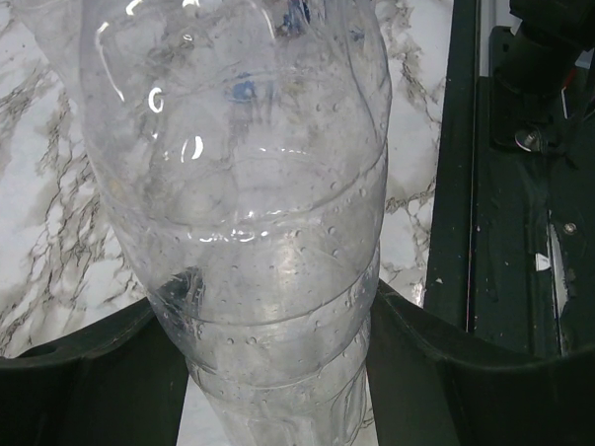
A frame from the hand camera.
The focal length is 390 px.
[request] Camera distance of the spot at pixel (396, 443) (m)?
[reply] 0.093 metres
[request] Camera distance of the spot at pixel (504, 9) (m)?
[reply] 0.507 metres
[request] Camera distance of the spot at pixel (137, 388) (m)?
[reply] 0.089 metres
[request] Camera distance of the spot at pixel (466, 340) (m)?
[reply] 0.081 metres
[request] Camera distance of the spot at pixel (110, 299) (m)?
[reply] 0.307 metres
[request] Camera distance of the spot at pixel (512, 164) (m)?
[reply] 0.371 metres
